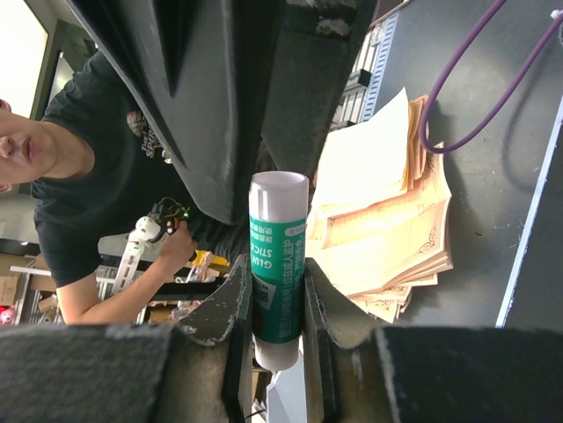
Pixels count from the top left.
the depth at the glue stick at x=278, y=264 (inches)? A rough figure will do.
4 in
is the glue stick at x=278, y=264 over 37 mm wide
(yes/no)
No
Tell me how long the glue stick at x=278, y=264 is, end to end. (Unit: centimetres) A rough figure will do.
7 cm
